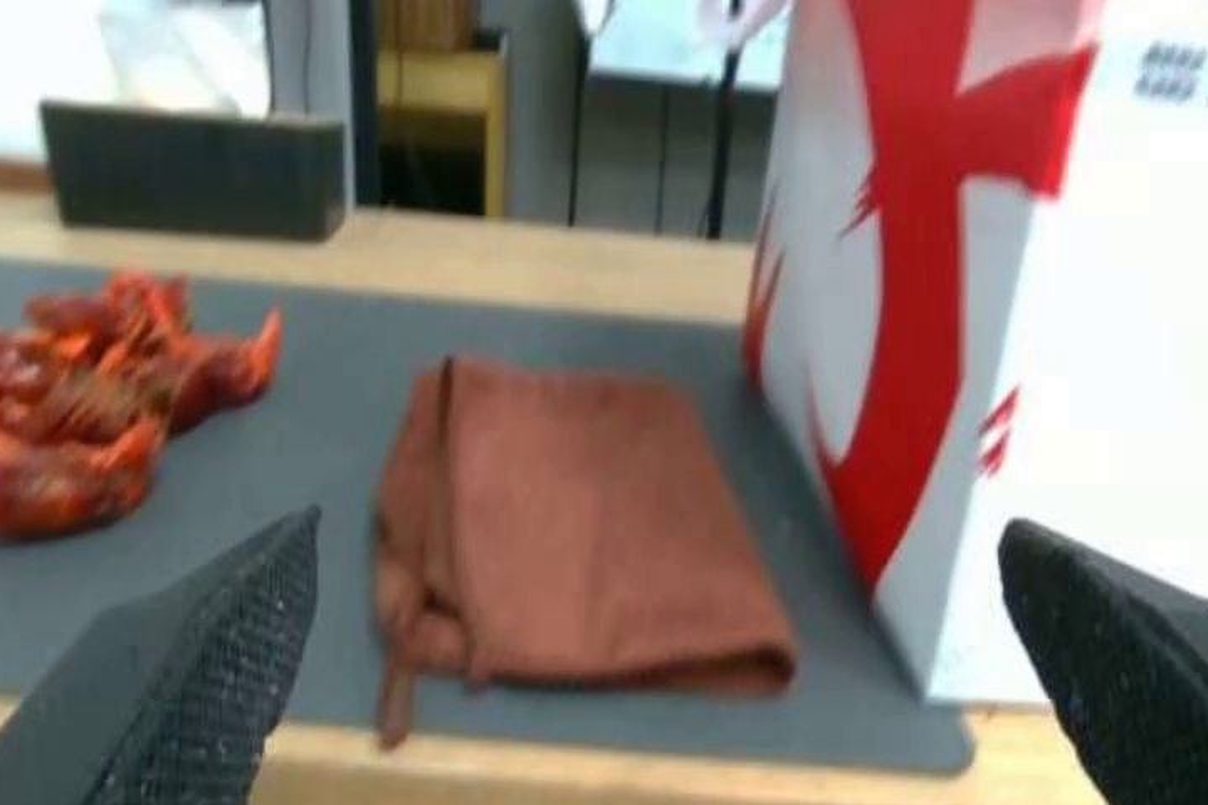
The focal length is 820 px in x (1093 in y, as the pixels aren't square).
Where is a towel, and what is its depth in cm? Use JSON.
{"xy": [578, 540], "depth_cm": 34.8}
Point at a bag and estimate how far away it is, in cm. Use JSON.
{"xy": [1089, 281], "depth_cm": 24.9}
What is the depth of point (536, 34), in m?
2.538
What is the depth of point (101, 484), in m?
0.338
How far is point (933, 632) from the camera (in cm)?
30.0
